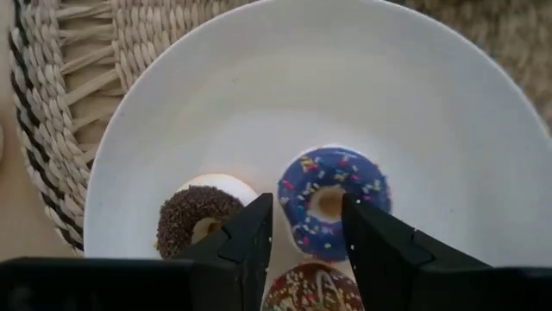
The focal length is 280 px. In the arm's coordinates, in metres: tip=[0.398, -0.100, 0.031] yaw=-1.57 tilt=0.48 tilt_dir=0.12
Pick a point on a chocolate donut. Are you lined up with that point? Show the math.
Chocolate donut: pixel (313, 288)
Going straight down, the gripper lands at: (304, 206)
Error right in the image ≈ 0.004 m
Error up in the image ≈ -0.033 m
Image right, in the arm's axes = (cos(yaw), sin(yaw)) = (cos(-1.57), sin(-1.57)) = (0.001, -1.000)
Image up, in the arm's axes = (-sin(yaw), cos(yaw)) = (1.000, 0.001)
Move = error right × image right + error up × image up = 0.004 × (0.001, -1.000) + (-0.033) × (1.000, 0.001) = (-0.033, -0.004) m
Target = tip + move = (0.398, -0.100) + (-0.033, -0.004) = (0.365, -0.104) m
Distance to move = √((-0.033)² + (-0.004)²) = 0.033 m
Lined up (within 0.02 m)? 0.033 ≥ 0.02, so no
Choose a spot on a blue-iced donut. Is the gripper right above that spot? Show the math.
Blue-iced donut: pixel (332, 168)
Going straight down, the gripper lands at: (304, 206)
Error right in the image ≈ 0.012 m
Error up in the image ≈ 0.015 m
Image right, in the arm's axes = (cos(yaw), sin(yaw)) = (cos(-1.57), sin(-1.57)) = (0.001, -1.000)
Image up, in the arm's axes = (-sin(yaw), cos(yaw)) = (1.000, 0.001)
Move = error right × image right + error up × image up = 0.012 × (0.001, -1.000) + 0.015 × (1.000, 0.001) = (0.015, -0.012) m
Target = tip + move = (0.398, -0.100) + (0.015, -0.012) = (0.413, -0.112) m
Distance to move = √(0.015² + (-0.012)²) = 0.019 m
Lined up (within 0.02 m)? 0.019 < 0.02, so yes
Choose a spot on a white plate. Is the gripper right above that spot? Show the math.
White plate: pixel (297, 74)
Going straight down, the gripper lands at: (304, 206)
Error right in the image ≈ -0.002 m
Error up in the image ≈ 0.063 m
Image right, in the arm's axes = (cos(yaw), sin(yaw)) = (cos(-1.57), sin(-1.57)) = (0.001, -1.000)
Image up, in the arm's axes = (-sin(yaw), cos(yaw)) = (1.000, 0.001)
Move = error right × image right + error up × image up = -0.002 × (0.001, -1.000) + 0.063 × (1.000, 0.001) = (0.063, 0.002) m
Target = tip + move = (0.398, -0.100) + (0.063, 0.002) = (0.461, -0.098) m
Distance to move = √(0.063² + 0.002²) = 0.063 m
Lined up (within 0.02 m)? 0.063 ≥ 0.02, so no
